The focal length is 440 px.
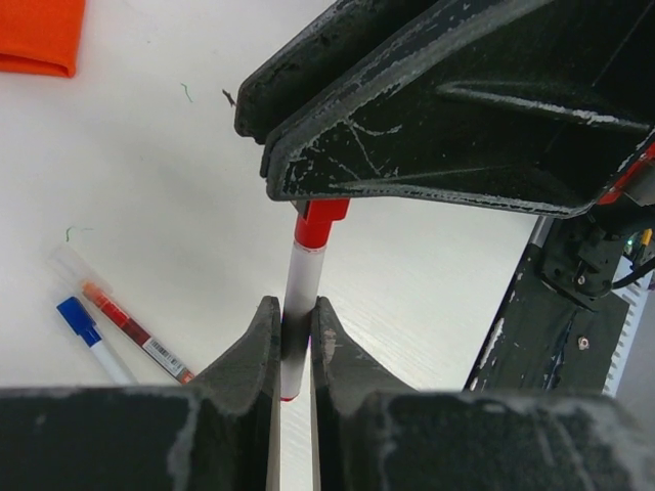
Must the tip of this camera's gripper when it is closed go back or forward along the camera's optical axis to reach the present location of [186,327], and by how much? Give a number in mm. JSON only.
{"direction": "forward", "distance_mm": 147}

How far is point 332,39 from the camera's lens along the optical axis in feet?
0.284

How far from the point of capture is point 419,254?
1.194 feet

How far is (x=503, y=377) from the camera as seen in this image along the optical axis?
363 millimetres

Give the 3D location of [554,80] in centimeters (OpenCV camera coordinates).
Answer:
(4.6, -3.3, 9.2)

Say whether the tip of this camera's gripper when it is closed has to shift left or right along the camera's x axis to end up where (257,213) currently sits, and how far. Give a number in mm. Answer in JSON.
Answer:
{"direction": "left", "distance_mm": 43}

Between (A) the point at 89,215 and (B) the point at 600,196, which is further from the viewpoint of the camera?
(A) the point at 89,215

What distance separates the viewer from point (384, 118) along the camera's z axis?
0.080m

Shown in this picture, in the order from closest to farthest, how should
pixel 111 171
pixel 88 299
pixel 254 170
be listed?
pixel 88 299
pixel 111 171
pixel 254 170

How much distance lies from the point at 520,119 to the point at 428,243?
27.6cm

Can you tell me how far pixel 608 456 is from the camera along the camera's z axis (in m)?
0.034

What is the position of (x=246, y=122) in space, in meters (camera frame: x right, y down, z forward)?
(-0.017, -0.026, 0.092)

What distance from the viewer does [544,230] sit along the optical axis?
40.8 cm

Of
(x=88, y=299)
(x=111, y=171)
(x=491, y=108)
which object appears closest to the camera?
(x=491, y=108)

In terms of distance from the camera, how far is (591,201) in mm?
108

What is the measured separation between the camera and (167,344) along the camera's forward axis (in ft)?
0.952

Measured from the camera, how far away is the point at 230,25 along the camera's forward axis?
0.353m

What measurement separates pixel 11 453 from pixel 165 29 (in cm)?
36.9

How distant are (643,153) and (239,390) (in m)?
0.097

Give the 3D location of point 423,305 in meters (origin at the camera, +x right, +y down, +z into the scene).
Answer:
(0.075, 0.048, 0.356)

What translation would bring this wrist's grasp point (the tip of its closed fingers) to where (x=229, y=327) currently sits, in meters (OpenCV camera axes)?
(-0.058, 0.038, 0.156)

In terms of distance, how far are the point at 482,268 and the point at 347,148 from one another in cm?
32.7

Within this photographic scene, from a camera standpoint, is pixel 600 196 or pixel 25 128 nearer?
pixel 600 196

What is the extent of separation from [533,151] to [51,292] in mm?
287

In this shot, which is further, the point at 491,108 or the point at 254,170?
the point at 254,170

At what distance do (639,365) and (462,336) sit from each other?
0.181m

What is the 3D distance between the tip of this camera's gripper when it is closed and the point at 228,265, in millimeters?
176
